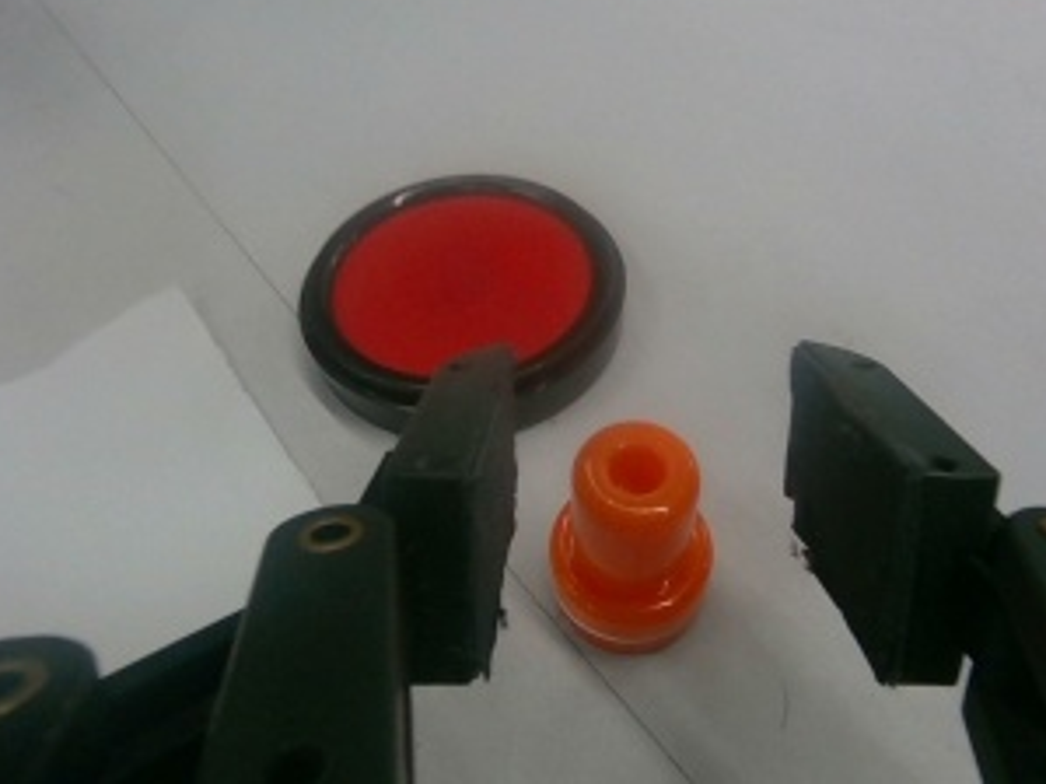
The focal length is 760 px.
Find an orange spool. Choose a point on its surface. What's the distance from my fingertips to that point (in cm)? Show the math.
Where the fingertips would meet: at (646, 407), depth ≈ 11.2 cm
Orange spool: at (631, 533), depth ≈ 10.4 cm
Forward = object depth − fingertip depth = 10.4 − 11.2 = -0.8 cm
Right of the fingertips ≈ -0.3 cm
Down from the fingertips ≈ 1.7 cm
Straight-line distance = √(forward² + right² + down²) = √((-0.8)² + (-0.3)² + 1.7²) = 1.9 cm
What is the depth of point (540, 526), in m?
0.139
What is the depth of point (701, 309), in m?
0.172
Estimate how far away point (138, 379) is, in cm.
16.1
